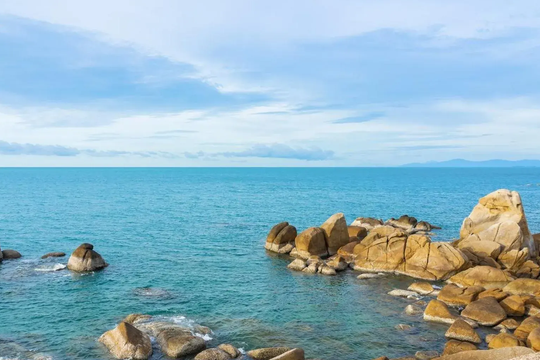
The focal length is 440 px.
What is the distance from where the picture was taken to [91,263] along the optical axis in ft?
138

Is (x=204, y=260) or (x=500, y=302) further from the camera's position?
(x=204, y=260)

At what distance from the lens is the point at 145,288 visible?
1468 inches

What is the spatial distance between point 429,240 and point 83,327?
32037mm

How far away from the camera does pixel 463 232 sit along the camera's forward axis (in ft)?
164

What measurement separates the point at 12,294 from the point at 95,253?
961 centimetres

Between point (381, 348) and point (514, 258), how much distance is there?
75.2ft

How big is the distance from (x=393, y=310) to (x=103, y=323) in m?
21.2

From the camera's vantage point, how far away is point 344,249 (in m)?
48.8

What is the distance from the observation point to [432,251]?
4222 centimetres

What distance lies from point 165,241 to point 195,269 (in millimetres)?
15114

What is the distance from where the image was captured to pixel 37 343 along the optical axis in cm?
2585

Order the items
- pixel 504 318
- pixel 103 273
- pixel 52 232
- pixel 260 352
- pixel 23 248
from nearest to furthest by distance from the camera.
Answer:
1. pixel 260 352
2. pixel 504 318
3. pixel 103 273
4. pixel 23 248
5. pixel 52 232

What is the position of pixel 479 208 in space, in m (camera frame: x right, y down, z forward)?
(23.35, 3.29, 50.73)

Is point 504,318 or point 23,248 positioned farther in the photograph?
point 23,248

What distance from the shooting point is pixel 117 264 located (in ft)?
148

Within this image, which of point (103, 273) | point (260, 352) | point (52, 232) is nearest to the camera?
point (260, 352)

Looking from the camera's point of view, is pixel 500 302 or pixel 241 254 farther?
pixel 241 254

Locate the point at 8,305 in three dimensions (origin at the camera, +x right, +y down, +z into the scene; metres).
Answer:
(-20.03, 9.60, 32.13)

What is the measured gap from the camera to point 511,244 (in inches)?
1744

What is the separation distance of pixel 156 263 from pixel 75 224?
31019mm

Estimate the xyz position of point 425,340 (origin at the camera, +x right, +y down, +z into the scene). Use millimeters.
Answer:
(9806, 10184, 28066)

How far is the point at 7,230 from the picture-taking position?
6315 cm
